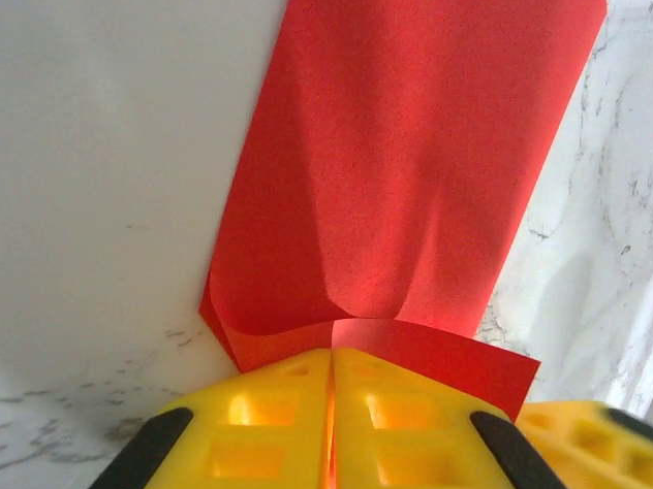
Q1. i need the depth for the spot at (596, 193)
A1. About 6.7 inches.

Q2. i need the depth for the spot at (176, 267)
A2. About 2.5 inches.

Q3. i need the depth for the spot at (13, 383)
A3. About 2.1 inches.

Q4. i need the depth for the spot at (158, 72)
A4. About 2.1 inches.

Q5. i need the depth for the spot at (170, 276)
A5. About 2.5 inches.

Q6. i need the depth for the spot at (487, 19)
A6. About 3.6 inches.

